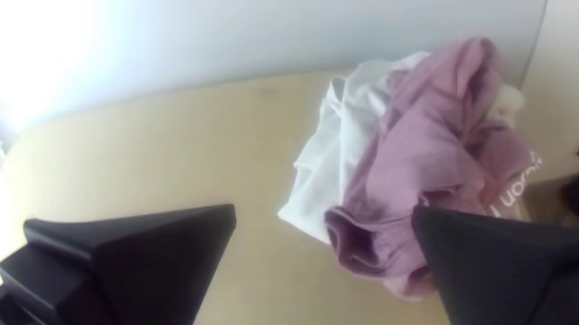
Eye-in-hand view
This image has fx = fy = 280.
Prompt: which of point x=95, y=25 and point x=236, y=150 does the camera see from farther away
Response: Point x=95, y=25.

Prompt: Checking: how far is point x=339, y=317 from my camera right now? In centimetres, please. No need to be exact.
Response: Approximately 22cm.

Prompt: At what distance from the camera does point x=531, y=53 appear? In centimetres, please. No need to be exact.
Response: Approximately 47cm.

Prompt: Could you figure out which of point x=276, y=318 and point x=126, y=69 is farther away?
Response: Point x=126, y=69.

Prompt: Tell me if point x=106, y=124 is nearer to the camera than 70cm.
Response: Yes.

Prompt: How much distance lies between point x=106, y=124 and point x=339, y=317, point to point? In centimetres, please. No need to be exact.
Response: Approximately 53cm.

Prompt: how far between point x=126, y=69 and point x=236, y=150
In centimetres, please. No need to be exact.
Response: Approximately 43cm.

